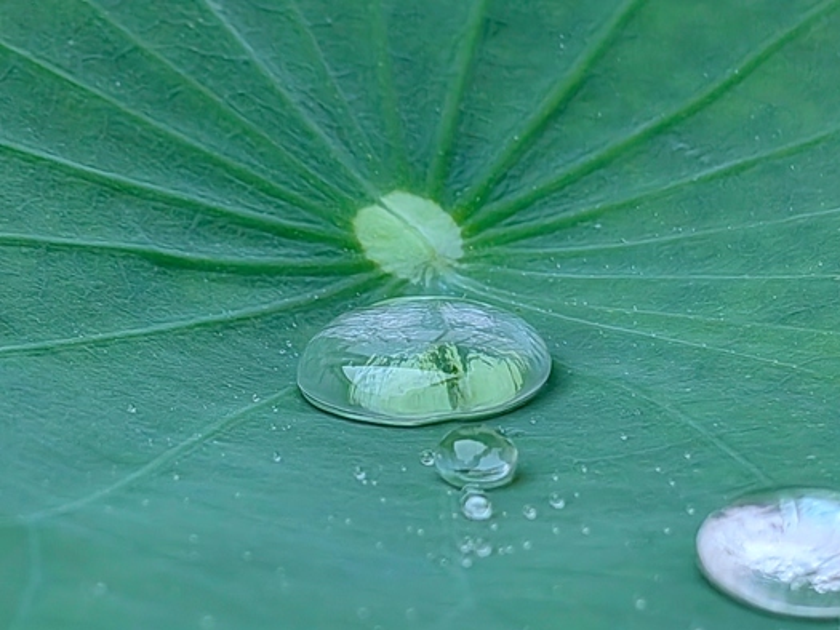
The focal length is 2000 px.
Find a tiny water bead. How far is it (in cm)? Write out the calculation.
Position in the image: (424, 362)
Opposite edges: (300, 368), (549, 355)
Size in pixels = sqrt((549 - 300)^2 + (368 - 355)^2) = 249 px
Physical size: about 2.0 cm
Depth = focal length * physical size / size in pixels = 2000 * 2.0 / 249 = 16.1 cm
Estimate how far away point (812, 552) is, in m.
0.14
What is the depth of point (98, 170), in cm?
17.8
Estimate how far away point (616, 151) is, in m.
0.19
